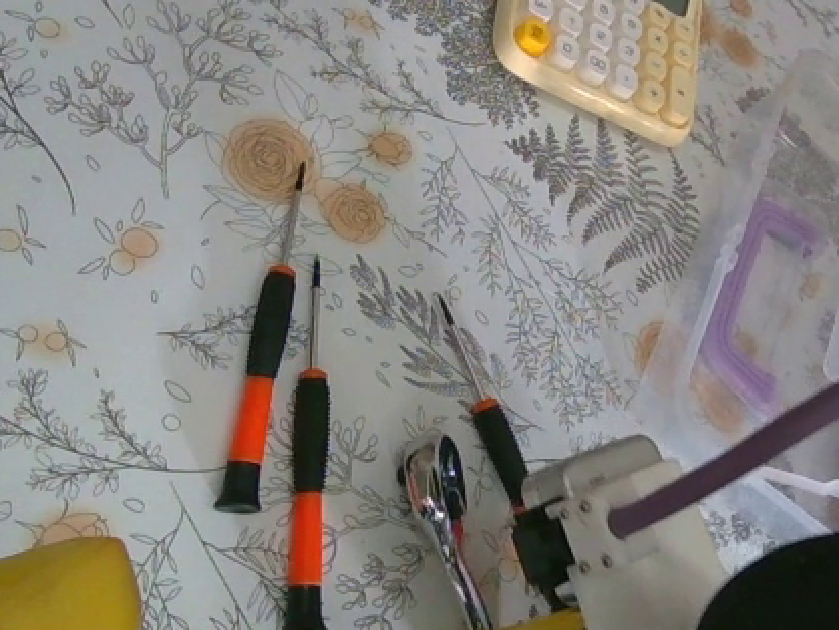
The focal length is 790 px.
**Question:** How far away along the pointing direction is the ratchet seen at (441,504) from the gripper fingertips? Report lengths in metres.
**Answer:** approx. 0.168 metres

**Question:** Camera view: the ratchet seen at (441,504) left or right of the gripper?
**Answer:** left

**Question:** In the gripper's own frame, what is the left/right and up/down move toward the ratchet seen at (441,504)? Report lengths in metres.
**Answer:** left: 0.030 metres and down: 0.140 metres

